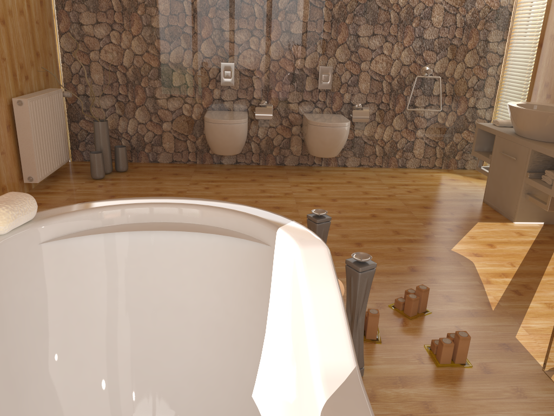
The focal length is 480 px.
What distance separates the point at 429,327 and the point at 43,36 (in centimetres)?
360

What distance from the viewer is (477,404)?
5.41ft

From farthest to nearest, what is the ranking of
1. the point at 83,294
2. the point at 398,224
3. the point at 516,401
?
the point at 398,224
the point at 516,401
the point at 83,294

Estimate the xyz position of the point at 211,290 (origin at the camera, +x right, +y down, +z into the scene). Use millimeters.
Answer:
(-196, 244, 1428)

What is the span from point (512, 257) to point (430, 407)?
1525mm

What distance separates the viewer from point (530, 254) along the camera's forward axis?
287cm

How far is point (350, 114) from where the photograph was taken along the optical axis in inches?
172

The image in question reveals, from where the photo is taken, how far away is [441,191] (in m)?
4.03

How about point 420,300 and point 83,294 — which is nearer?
point 83,294

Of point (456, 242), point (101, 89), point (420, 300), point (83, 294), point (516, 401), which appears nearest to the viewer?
point (83, 294)

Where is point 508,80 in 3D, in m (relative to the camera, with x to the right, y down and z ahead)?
(2.11, -1.15, 4.36)

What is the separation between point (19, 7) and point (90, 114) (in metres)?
1.09

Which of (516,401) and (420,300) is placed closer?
(516,401)

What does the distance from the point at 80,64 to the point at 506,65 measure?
3.83m

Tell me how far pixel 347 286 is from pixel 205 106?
308 cm

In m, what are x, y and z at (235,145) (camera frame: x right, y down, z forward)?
(-0.35, -0.53, 4.10)

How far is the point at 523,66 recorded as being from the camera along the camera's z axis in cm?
417

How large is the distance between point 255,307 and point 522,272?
191 cm

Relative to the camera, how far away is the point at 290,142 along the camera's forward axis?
4.53 meters

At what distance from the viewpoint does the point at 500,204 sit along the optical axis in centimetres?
355

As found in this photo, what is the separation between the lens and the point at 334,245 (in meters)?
2.88

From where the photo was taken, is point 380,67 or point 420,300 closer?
point 420,300

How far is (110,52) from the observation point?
3.87 meters
